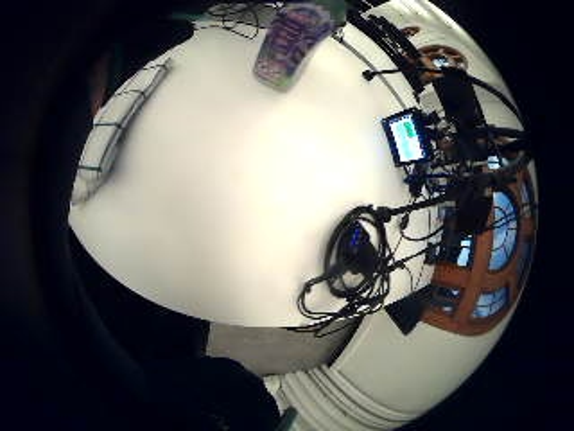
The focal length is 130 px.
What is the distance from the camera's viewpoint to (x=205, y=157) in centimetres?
13.2

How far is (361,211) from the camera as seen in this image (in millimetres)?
203

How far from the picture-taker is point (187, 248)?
0.409 feet

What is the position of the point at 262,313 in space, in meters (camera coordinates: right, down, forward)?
(-0.040, 0.149, 0.158)

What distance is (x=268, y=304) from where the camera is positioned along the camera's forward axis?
0.161 meters

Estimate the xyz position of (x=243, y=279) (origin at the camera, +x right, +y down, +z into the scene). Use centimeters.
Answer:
(-5.9, 8.8, 14.9)

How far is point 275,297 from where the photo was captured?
16.5cm

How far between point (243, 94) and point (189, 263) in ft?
0.745

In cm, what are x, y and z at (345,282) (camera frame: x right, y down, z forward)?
(9.9, 13.8, 21.8)

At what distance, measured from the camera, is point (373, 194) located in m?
0.246

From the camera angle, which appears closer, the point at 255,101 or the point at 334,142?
the point at 255,101

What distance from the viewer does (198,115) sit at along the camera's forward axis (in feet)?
0.407

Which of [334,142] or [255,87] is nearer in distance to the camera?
[255,87]

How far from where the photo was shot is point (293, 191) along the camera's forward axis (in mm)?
176

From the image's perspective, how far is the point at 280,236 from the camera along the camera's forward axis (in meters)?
0.169

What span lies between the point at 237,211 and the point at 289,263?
9.6cm

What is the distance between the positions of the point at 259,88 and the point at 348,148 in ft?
0.578

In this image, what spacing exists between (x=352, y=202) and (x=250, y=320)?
0.244 metres

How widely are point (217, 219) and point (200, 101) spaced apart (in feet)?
0.513

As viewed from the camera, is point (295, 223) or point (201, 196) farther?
point (295, 223)

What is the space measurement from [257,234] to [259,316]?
0.405 feet
